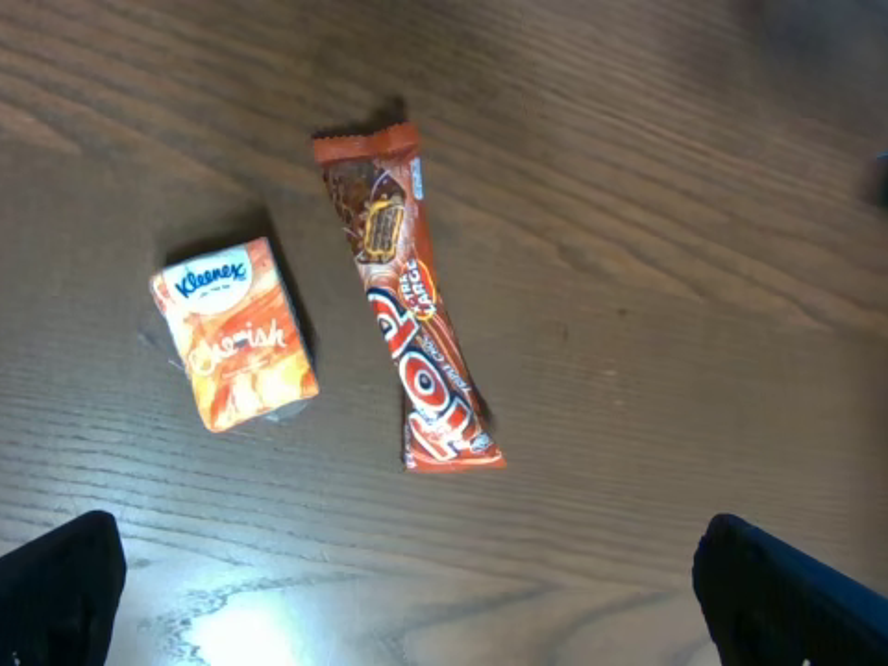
How does the arm need to move the fingertips, in the gripper frame, to reach the long orange-brown snack bar at pixel [369, 163]? In centimeters, please. No need to be exact. Reply in plain English. -> The displacement from the fingertips to the long orange-brown snack bar at pixel [369, 163] in the end-effector frame is 2 cm to the left, 2 cm up and 21 cm forward.
Along the gripper's forward direction, how far do the fingertips have left to the small orange tissue pack? In centimeters, please. No need to be exact. Reply in plain English. -> Measured along the approach axis, the fingertips are short of the small orange tissue pack by 17 cm.
How far apart sideways are the gripper tips and the small orange tissue pack, and in what direction? In centimeters, please. No need to be exact. Reply in plain English. -> Measured left/right from the fingertips, the small orange tissue pack sits 8 cm to the left.
